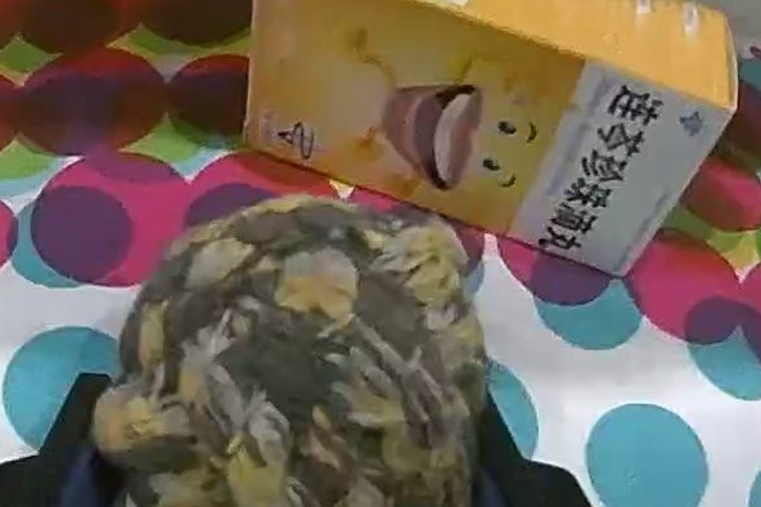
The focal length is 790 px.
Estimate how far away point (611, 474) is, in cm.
12.5
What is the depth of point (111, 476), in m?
0.103
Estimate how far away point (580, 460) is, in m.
0.127
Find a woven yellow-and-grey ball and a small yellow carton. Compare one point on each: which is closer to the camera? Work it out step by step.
Woven yellow-and-grey ball: at (288, 416), depth ≈ 8.2 cm
Small yellow carton: at (473, 73), depth ≈ 13.1 cm
Depths: 8.2 < 13.1
Closer to the camera: woven yellow-and-grey ball
